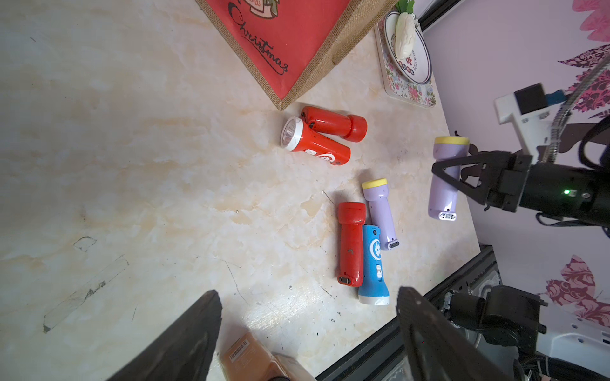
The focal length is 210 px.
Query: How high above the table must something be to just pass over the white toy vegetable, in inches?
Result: Its top is 2.3 inches up.
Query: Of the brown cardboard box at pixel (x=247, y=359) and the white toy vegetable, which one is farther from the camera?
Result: the white toy vegetable
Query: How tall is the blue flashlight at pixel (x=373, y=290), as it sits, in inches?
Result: Its top is 1.9 inches up.
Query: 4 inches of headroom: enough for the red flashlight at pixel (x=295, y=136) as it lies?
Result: Yes.
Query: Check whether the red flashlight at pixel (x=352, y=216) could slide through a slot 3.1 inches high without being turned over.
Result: Yes.
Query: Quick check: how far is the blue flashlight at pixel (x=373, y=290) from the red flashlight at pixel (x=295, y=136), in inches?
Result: Looks like 9.8 inches.
